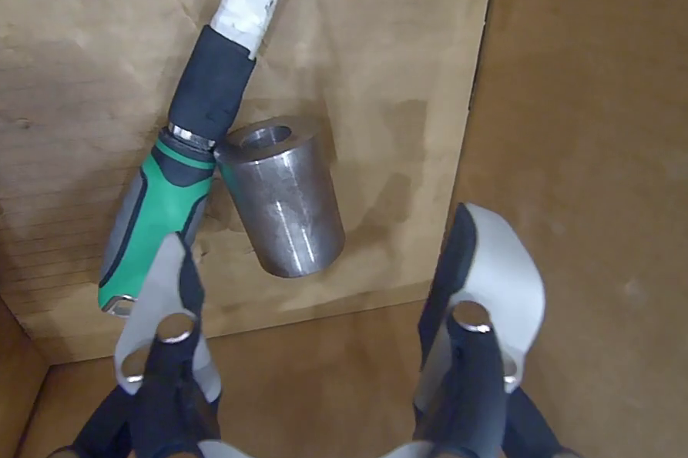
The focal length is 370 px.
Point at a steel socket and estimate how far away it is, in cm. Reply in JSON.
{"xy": [283, 197], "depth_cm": 12.9}
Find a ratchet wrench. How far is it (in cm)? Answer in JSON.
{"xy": [221, 74], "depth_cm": 11.9}
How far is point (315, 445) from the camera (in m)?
0.16
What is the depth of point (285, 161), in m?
0.12
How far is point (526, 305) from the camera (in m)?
0.08
